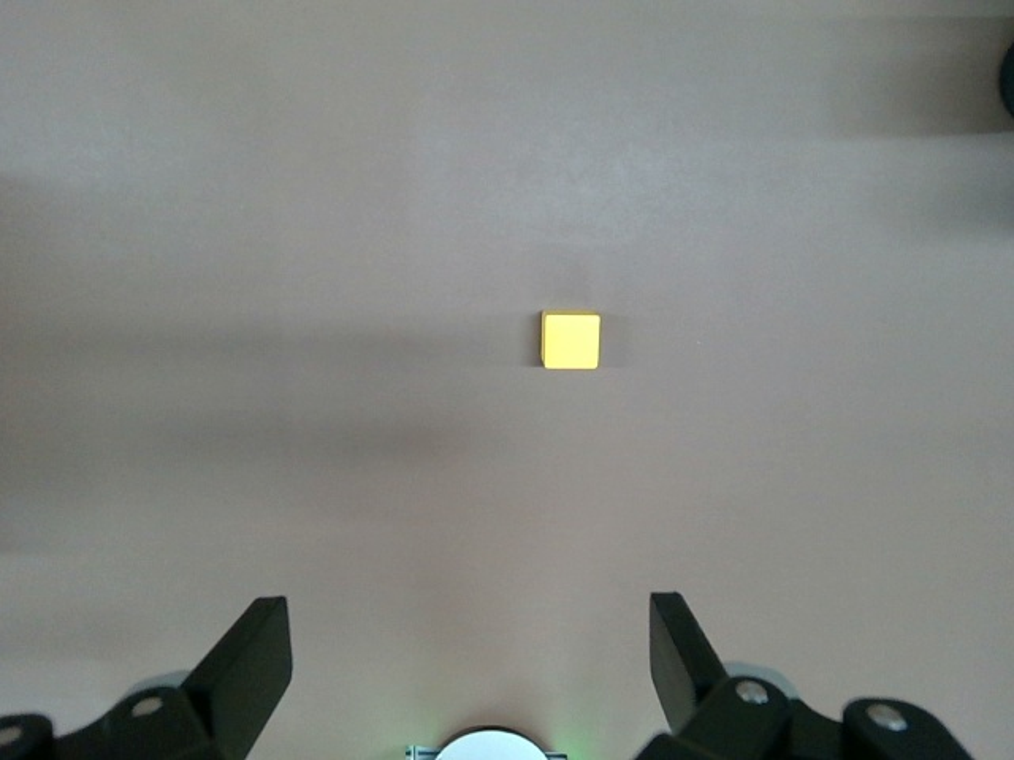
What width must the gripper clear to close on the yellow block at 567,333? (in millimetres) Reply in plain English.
About 52 mm across.
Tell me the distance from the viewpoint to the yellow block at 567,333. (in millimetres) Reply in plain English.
Roughly 558 mm.
